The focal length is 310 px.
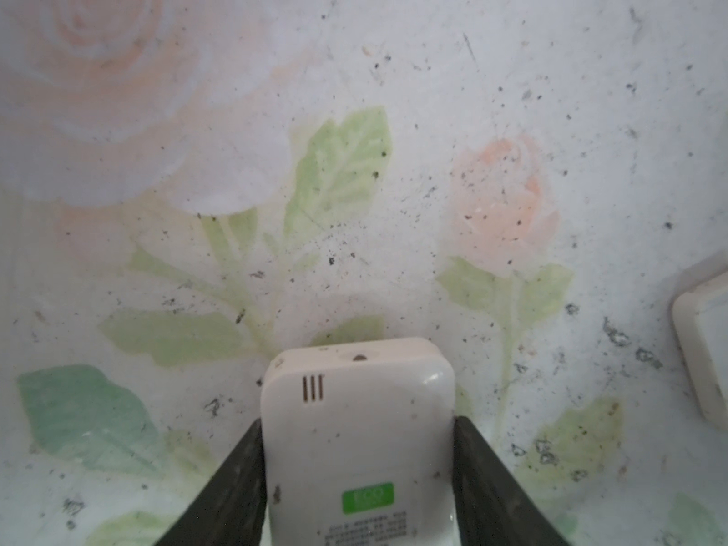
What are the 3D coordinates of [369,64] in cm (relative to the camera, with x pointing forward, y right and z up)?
(10.8, 0.2, 7.0)

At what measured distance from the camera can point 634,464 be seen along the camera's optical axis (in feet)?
0.420

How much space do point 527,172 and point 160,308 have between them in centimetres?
14.1

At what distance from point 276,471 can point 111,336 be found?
0.238 feet

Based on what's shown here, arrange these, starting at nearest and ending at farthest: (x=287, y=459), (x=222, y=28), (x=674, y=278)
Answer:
1. (x=287, y=459)
2. (x=222, y=28)
3. (x=674, y=278)

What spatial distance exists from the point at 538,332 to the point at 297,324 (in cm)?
9.2

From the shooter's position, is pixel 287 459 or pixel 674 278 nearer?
pixel 287 459

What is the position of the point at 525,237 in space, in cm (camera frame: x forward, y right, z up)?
(11.8, 6.2, 1.3)

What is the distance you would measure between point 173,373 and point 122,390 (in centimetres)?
1.7

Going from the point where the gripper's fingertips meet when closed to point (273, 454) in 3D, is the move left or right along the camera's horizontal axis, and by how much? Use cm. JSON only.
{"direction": "left", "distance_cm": 2.2}

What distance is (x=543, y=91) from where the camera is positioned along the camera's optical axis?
11.5 cm

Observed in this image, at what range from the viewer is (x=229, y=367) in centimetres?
10.9

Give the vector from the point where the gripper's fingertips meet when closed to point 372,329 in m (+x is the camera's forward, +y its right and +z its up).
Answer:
(0.018, 0.004, 0.029)

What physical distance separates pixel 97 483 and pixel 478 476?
12.4 centimetres

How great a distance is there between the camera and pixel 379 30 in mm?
108

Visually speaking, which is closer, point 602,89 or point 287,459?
point 287,459

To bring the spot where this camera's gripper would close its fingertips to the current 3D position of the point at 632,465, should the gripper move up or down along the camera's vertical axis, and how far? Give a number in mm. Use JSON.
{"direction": "down", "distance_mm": 25}

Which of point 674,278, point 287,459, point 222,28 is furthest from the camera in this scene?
point 674,278

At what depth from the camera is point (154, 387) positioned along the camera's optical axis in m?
0.106

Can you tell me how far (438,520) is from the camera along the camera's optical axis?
0.290 feet

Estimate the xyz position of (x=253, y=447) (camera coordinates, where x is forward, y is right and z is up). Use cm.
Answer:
(8.1, -2.9, -4.2)

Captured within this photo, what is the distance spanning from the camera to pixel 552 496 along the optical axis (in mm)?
125

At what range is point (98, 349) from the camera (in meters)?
0.104

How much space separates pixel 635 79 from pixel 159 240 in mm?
188

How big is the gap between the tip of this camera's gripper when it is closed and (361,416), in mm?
19

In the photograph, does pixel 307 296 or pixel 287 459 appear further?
pixel 307 296

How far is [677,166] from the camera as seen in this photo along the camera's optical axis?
12.3cm
